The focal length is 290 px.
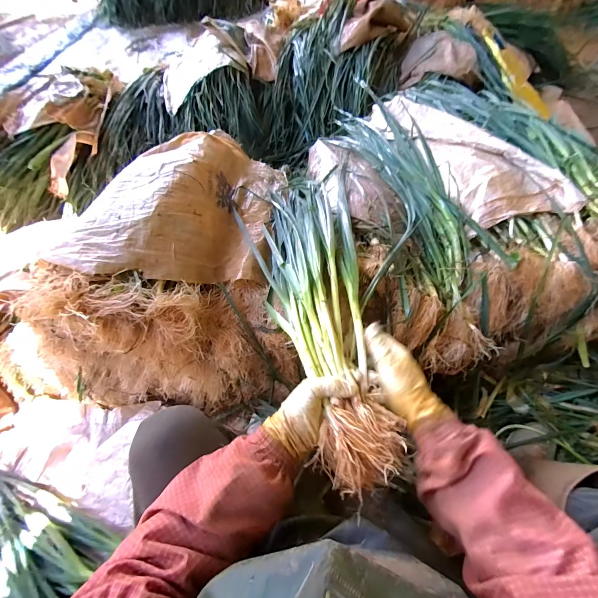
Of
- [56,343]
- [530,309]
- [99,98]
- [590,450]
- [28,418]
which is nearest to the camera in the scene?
[56,343]

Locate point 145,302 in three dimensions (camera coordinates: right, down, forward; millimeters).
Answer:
(-282, 7, 533)

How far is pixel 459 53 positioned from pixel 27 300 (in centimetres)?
153.5

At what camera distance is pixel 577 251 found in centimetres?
52.7

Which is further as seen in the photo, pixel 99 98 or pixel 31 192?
pixel 99 98

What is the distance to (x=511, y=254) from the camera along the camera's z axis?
0.54 m

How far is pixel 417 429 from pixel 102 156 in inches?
61.95

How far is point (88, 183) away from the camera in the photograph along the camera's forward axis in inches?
49.69

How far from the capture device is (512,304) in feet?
1.91

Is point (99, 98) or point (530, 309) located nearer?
point (530, 309)

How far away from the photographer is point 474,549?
0.27m

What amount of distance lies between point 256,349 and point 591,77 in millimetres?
2373

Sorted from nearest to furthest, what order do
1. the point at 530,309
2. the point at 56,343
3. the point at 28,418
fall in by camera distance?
the point at 56,343 < the point at 530,309 < the point at 28,418

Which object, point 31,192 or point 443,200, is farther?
point 31,192

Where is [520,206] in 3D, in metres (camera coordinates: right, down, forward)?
(0.444, -0.186, 0.576)

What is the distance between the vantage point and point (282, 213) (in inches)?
29.23

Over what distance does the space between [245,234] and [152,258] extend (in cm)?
20.7

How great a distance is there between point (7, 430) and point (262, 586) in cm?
96.8

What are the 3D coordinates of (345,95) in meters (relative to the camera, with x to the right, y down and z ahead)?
(0.176, -0.766, 1.083)

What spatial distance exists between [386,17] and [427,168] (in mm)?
1012

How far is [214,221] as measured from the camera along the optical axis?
2.132ft

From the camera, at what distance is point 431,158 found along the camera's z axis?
0.65 metres

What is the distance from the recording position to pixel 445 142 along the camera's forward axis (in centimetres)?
65.1
